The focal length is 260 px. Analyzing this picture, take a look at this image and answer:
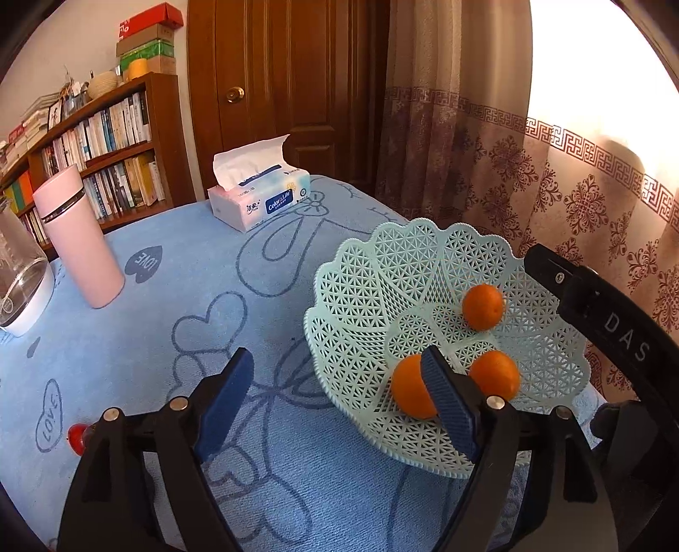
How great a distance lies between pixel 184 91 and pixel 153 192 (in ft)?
1.479

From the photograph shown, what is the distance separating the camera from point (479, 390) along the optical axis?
75 millimetres

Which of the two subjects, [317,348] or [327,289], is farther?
[327,289]

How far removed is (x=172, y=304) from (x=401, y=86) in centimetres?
87.8

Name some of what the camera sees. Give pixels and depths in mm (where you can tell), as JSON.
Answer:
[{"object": "pink tumbler", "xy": [76, 237]}, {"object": "red fruit", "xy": [77, 437]}, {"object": "pale green lattice basket", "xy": [382, 263], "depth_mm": 229}, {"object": "tissue box", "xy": [261, 201], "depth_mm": 320}, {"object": "glass kettle", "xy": [18, 289]}]

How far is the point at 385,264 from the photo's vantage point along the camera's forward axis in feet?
0.759

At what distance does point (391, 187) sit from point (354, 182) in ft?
1.009

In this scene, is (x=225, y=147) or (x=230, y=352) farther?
(x=225, y=147)

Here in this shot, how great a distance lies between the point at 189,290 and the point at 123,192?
1.007 m

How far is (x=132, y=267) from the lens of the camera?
0.885 ft

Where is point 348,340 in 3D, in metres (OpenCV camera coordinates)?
(0.008, 0.043, 0.183)

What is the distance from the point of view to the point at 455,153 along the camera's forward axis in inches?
27.56

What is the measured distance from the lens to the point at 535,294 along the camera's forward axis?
19.0 centimetres

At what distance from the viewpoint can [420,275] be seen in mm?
239

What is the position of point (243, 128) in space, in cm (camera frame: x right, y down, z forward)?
(-39.1, -63.2, 90.9)

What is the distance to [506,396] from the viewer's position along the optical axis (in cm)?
13.7

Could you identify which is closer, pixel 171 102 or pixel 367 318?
pixel 367 318

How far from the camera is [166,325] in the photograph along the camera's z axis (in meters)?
0.206
